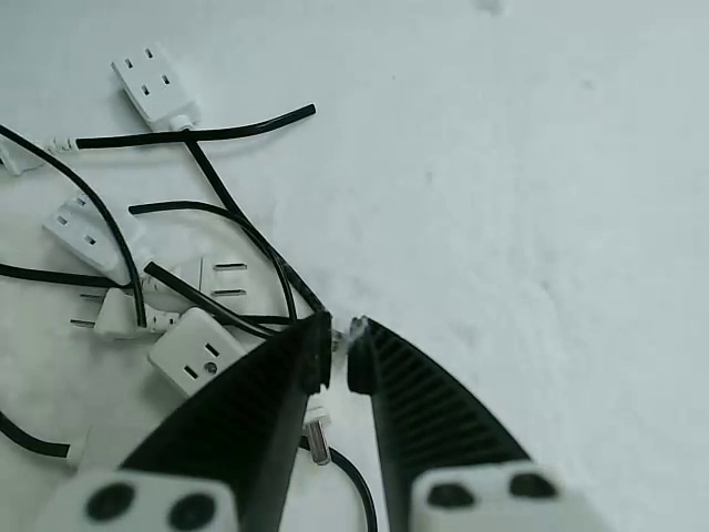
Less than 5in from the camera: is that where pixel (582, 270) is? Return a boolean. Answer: false
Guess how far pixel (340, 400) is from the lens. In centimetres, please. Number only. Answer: 22.2
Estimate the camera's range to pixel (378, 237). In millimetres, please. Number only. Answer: 252
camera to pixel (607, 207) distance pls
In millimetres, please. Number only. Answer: 255
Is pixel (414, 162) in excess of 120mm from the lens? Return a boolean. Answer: true
